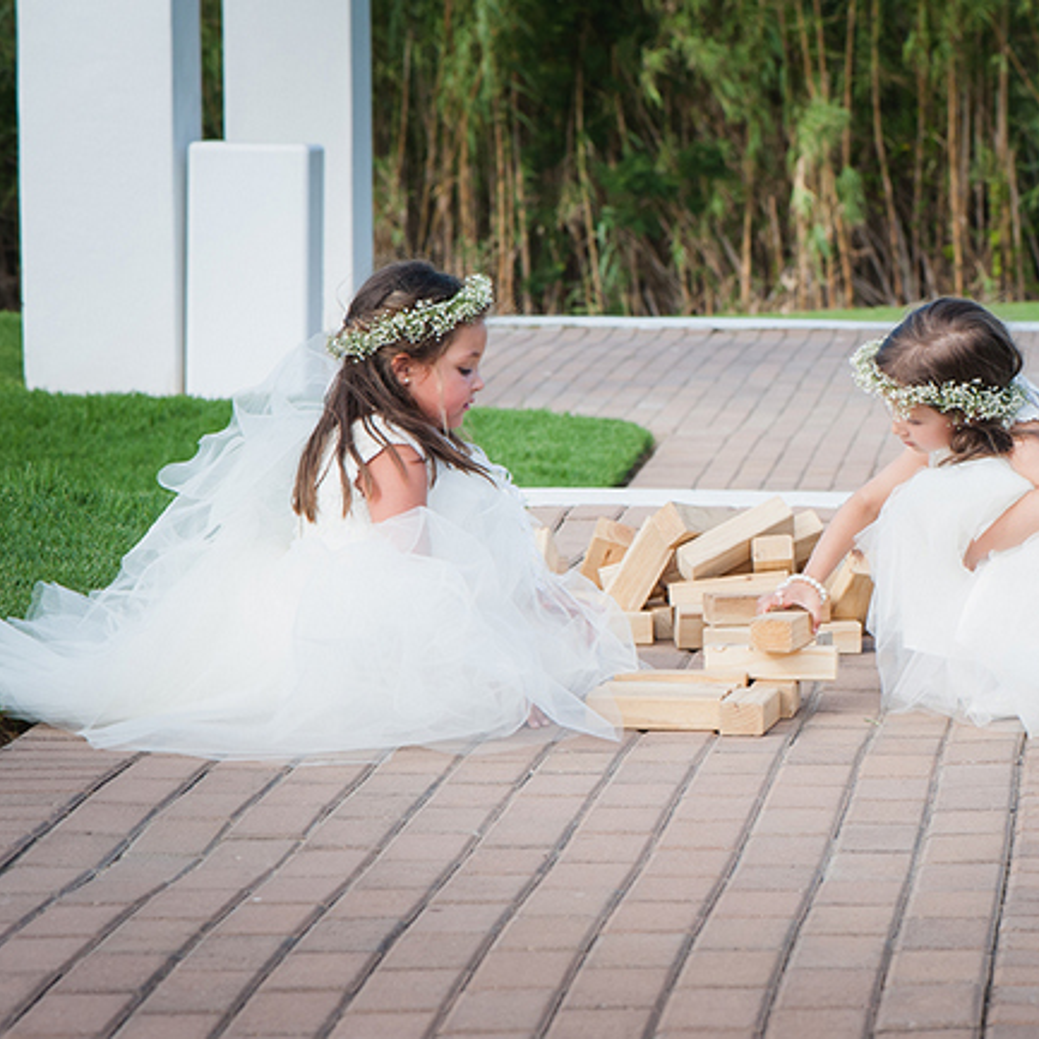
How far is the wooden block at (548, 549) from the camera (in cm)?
477.7
